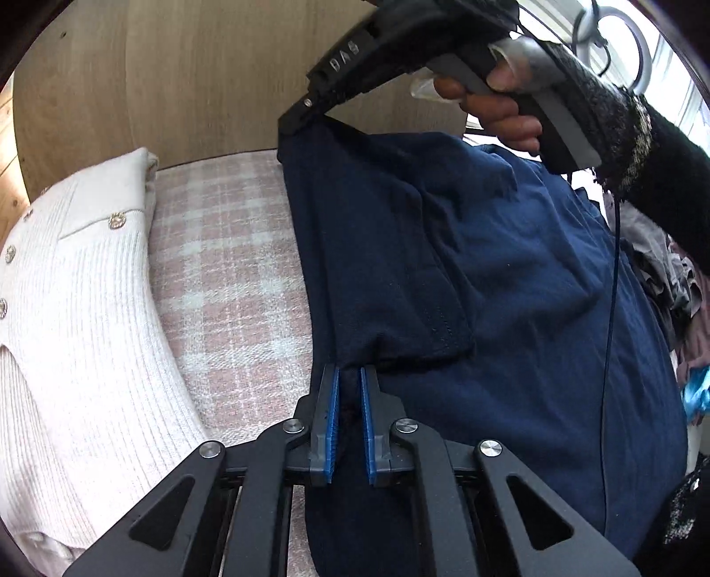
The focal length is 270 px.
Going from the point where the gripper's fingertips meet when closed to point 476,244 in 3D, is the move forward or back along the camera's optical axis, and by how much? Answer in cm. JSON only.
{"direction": "forward", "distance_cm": 3.9}

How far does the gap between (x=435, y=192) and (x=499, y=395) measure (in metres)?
0.142

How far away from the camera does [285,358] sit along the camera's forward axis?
11.9 cm

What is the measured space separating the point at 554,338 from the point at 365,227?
0.467 feet

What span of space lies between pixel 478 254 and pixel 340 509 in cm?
16.4

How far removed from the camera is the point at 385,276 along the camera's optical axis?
135 mm

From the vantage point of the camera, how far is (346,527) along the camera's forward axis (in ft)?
0.268

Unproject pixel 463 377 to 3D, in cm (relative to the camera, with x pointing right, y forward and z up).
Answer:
(5.6, 12.3, -3.8)

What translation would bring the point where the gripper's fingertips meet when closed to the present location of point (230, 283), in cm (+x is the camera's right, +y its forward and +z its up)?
(-6.3, 0.4, 4.3)

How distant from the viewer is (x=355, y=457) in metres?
0.098

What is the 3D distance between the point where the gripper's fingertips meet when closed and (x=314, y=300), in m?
0.039

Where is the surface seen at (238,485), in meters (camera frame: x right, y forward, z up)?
(-0.032, 0.060, -0.053)

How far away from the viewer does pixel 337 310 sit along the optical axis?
0.409ft

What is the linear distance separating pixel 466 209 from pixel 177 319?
203 millimetres

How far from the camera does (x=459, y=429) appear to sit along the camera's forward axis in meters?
0.108

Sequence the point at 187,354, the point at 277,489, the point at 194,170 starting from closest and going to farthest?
the point at 277,489, the point at 187,354, the point at 194,170

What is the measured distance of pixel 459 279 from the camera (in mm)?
150

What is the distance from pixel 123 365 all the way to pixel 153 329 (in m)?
0.020

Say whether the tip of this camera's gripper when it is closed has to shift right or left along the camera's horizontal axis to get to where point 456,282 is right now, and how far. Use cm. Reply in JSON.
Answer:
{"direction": "right", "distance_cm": 6.2}

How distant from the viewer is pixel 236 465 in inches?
2.46

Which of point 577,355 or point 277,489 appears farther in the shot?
point 577,355

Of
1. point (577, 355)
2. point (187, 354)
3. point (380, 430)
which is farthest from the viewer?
point (577, 355)

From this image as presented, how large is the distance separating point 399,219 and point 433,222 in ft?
0.085

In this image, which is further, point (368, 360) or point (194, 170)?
point (194, 170)

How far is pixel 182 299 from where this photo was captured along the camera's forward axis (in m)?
0.124

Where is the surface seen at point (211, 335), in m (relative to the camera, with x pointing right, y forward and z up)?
(-0.066, 0.118, -0.017)
